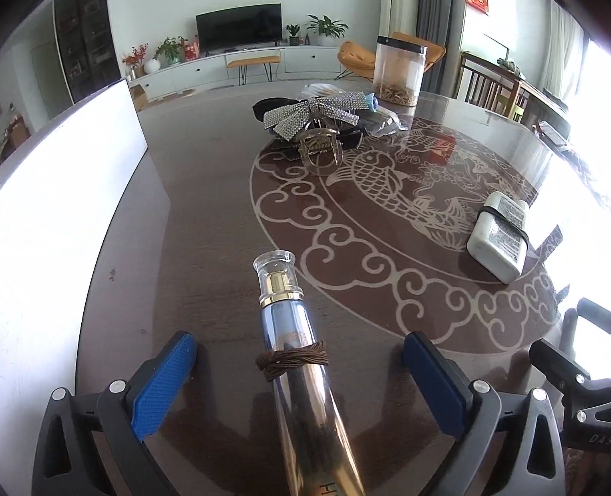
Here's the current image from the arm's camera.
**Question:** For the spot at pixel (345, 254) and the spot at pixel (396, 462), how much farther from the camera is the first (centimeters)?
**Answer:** 7.2 centimeters

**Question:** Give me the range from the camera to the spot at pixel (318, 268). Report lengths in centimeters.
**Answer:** 13.9 centimeters

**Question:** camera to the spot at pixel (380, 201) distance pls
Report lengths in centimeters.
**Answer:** 17.7 centimeters

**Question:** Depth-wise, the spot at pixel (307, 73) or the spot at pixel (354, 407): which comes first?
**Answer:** the spot at pixel (354, 407)

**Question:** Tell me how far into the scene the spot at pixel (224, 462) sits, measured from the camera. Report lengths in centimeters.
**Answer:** 7.3 centimeters

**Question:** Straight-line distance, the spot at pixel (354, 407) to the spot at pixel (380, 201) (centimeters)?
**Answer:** 14.0 centimeters

